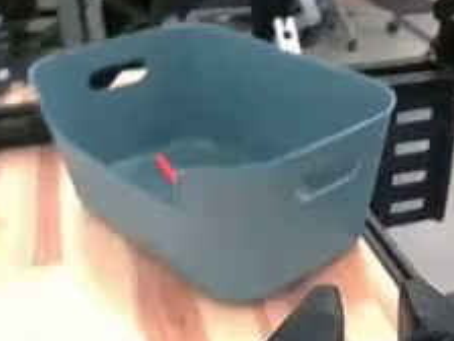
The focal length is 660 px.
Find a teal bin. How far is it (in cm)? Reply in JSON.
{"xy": [221, 132], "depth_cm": 64.6}
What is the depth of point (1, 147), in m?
0.673
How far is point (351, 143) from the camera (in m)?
0.438
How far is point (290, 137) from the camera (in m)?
0.581
